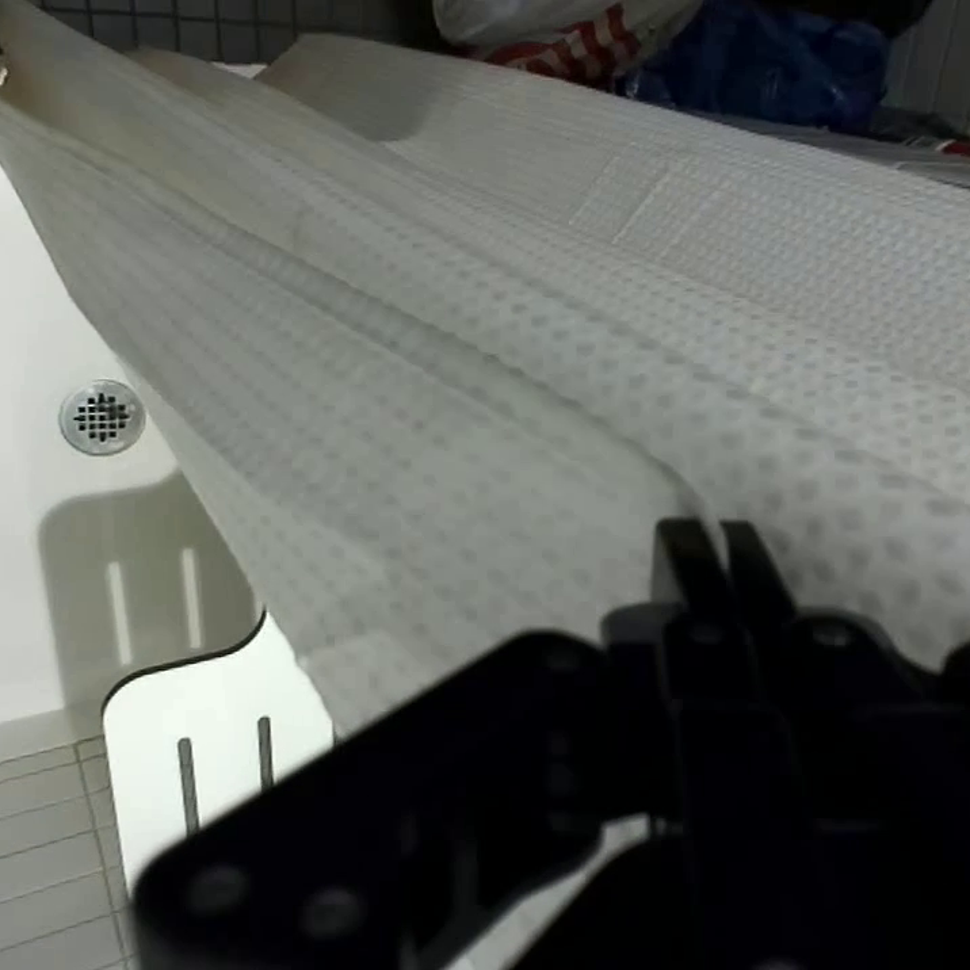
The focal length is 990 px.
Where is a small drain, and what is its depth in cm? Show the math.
Location: (100, 409)
Edges: (102, 381), (102, 454)
Span in pixels = 454 - 381 = 73 px
True span ~ 10.8 cm
Depth = focal length * true span / span in pixels = 990 * 10.8 / 73 = 146.5 cm
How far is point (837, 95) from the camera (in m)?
1.378
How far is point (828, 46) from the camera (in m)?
1.389
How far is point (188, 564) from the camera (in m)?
1.596
